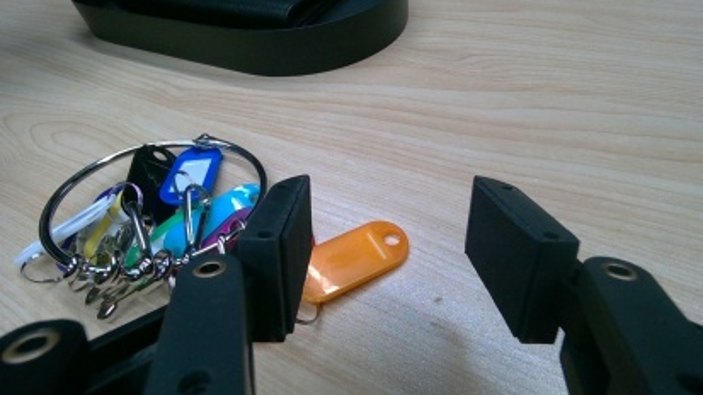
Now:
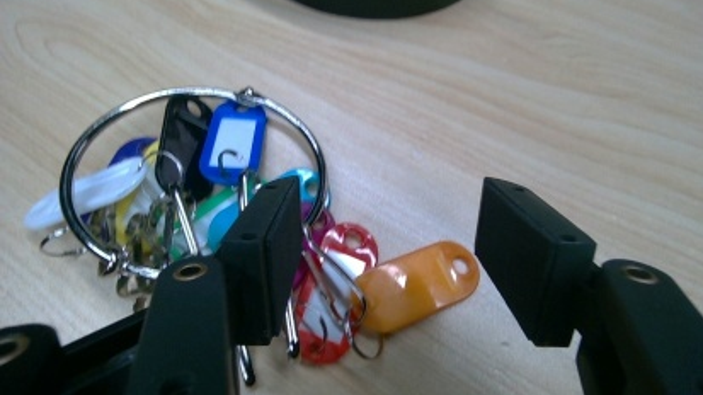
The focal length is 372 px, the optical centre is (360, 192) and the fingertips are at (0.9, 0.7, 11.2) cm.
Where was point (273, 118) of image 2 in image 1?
[226, 155]
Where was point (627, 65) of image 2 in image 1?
[535, 65]
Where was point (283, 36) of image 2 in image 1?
[238, 98]
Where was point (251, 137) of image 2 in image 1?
[206, 169]
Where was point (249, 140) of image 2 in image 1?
[204, 172]
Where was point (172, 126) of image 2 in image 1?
[139, 166]
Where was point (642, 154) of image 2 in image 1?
[557, 127]
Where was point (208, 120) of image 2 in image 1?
[171, 162]
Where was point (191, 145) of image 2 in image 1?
[153, 181]
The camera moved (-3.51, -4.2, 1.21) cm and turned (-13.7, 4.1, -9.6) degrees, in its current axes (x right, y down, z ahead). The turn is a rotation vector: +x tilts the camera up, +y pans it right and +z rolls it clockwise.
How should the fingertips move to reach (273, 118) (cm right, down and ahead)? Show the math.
In image 1: (226, 155)
Lens distortion: small
Corrected for the turn = (226, 155) rotated by (13.7, -4.1, 9.6) degrees = (202, 32)
Parallax in y = 32 - 118 = -86 px
Pixels from centre = 32 - 192 = -160 px
Depth = (focal length * move down - pixels from centre * move ahead) / parallax = (372 * (-4.2) - (-160) * 1.21) / (-86) = (-1562.4 - (-193.6)) / (-86) = -1368.8 / (-86) = 15.9 cm
Right of the camera = (x - centre x) * depth / focal length = (273 - 360) * 15.9 / 372 = -3.7 cm
Down from the camera = (y - centre y) * depth / focal length = (118 - 192) * 15.9 / 372 = -3.2 cm
Offset = (right, down, depth) - fingertips = (-3.7, -3.2, 15.9) - (0.9, 0.7, 11.2) = (-4.6, -3.9, 4.7) cm
Would closing now pinch that exact spot? no
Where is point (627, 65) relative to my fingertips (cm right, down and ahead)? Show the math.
In image 1: (535, 65)
Lens distortion: small
Corrected for the turn = (535, 65) rotated by (13.7, -4.1, 9.6) degrees = (548, -5)
Parallax in x = 548 - 627 = -79 px
Pixels from centre = 548 - 360 = 188 px
Depth = (focal length * move right - pixels from centre * move ahead) / parallax = (372 * (-3.51) - 188 * 1.21) / (-79) = (-1305.72 - 227.48) / (-79) = -1533.2 / (-79) = 19.4 cm
Right of the camera ~ 14.1 cm
Down from the camera ~ -6.7 cm
Offset = (right, down, depth) - fingertips = (14.1, -6.7, 19.4) - (0.9, 0.7, 11.2) = (13.2, -7.4, 8.2) cm
Would closing now pinch that exact spot? no
